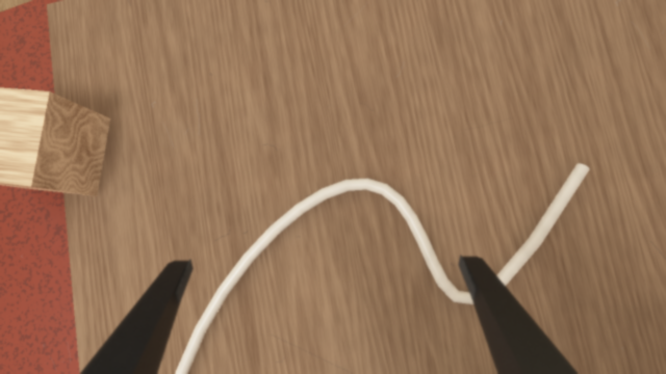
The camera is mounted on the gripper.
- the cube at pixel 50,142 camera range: 8.9 inches
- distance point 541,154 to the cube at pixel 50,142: 10.8 inches
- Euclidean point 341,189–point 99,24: 7.9 inches
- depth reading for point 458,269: 9.3 inches
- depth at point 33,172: 8.5 inches
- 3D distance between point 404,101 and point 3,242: 10.7 inches
